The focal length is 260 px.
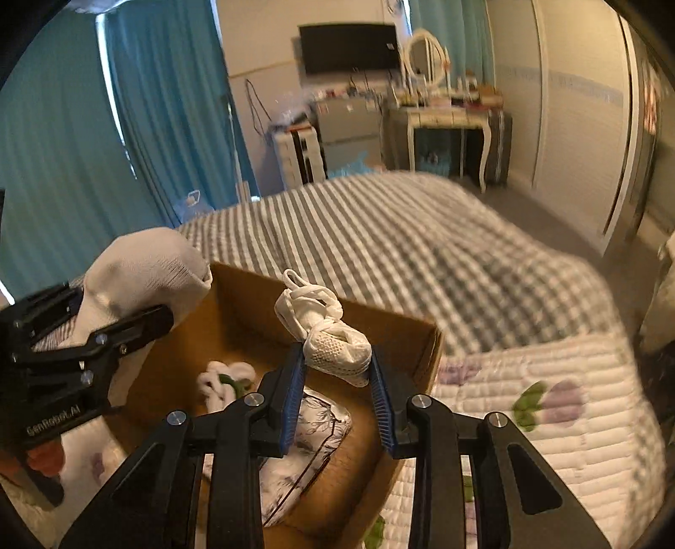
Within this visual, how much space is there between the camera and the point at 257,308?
0.782ft

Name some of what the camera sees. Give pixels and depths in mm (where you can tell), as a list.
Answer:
- floral-print fabric (312, 439): 164 mm
- dressing table (447, 123): 1429 mm
- grey checked blanket (401, 245): 342 mm
- box (397, 334): 178 mm
- white quilted floral cover (549, 414)
- white knotted cloth (224, 380): 224 mm

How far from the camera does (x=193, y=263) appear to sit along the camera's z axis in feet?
0.42

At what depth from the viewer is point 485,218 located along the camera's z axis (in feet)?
1.04

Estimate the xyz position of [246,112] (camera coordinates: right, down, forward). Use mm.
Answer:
(-653, -1226, 1499)

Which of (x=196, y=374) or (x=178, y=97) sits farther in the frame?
(x=178, y=97)

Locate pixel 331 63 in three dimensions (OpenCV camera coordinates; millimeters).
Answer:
(-41, -1530, 1332)

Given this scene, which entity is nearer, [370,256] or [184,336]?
[184,336]

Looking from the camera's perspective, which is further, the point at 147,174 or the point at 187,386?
the point at 147,174

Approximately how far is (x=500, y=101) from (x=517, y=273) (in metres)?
2.09

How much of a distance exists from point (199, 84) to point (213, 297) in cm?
198.9

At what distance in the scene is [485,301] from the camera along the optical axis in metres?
0.24

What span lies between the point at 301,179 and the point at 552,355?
1.63m

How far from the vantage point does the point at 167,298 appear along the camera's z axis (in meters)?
0.12

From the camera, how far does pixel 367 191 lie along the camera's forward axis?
1.558 ft

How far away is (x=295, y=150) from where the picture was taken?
142.1 cm

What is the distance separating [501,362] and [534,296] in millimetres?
72

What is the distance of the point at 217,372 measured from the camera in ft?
0.76
